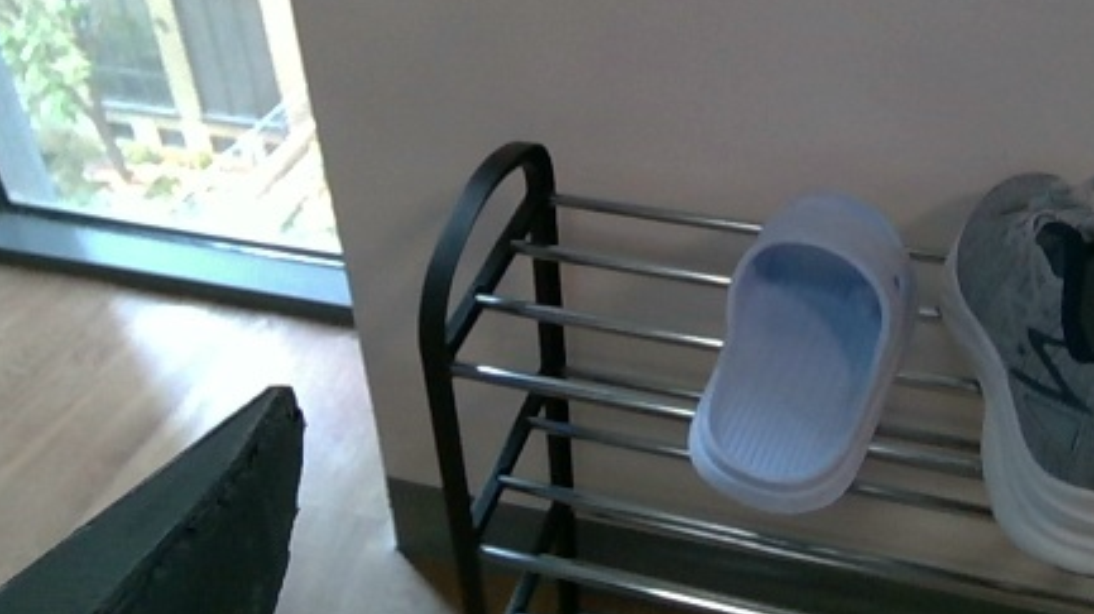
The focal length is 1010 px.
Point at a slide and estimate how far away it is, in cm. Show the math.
Pixel: (802, 349)
Edges: (726, 330), (893, 380)
Apparent span = √((893 - 726)² + (380 - 330)²) = 174 px
Actual span ≈ 9.0 cm
Distance from the camera = focal length × actual span / apparent span = 1010 × 9.0 / 174 = 52.2 cm
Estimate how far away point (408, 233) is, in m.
0.806
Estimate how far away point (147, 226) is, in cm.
159.3
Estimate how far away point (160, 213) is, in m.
1.584
